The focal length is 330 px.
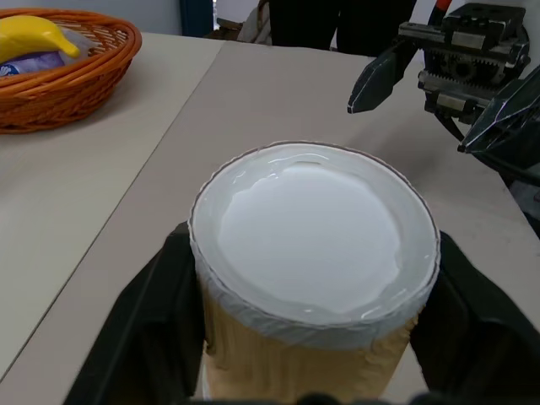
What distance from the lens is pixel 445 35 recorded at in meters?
0.189

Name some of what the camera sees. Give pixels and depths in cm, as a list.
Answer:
- top cup (314, 245): 6.8 cm

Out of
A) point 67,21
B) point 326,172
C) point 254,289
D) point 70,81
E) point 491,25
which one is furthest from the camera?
point 67,21

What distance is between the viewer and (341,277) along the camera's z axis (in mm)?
64

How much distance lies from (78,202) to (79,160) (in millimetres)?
62

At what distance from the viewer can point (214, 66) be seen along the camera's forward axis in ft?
1.756

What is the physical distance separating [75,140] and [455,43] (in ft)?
1.199

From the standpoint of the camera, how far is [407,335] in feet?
0.226

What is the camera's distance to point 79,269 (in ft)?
0.821

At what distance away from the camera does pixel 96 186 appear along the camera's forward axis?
1.040 feet

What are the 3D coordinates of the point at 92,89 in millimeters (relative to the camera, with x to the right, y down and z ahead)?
(-199, -127, 370)

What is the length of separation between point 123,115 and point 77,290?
24.8 cm

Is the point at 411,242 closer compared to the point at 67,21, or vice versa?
the point at 411,242

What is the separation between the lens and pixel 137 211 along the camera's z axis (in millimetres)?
298

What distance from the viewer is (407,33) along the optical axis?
0.204 metres

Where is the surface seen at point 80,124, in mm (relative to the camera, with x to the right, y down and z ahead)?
(-223, -93, 389)

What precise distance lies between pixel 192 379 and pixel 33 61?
17.02 inches

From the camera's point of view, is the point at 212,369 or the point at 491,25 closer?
the point at 212,369
